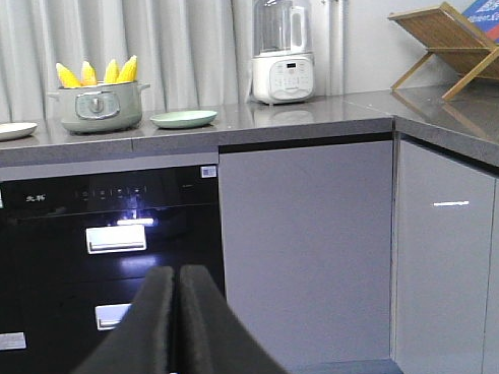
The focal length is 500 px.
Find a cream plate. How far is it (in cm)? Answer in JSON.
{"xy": [185, 119], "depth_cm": 140.6}
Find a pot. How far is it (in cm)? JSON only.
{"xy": [102, 107], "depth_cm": 140.4}
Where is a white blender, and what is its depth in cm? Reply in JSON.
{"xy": [283, 61], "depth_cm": 171.8}
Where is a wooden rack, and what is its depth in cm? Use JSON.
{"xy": [447, 36], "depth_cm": 157.1}
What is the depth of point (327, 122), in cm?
133.0
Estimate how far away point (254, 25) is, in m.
1.881
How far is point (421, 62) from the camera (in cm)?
186.6
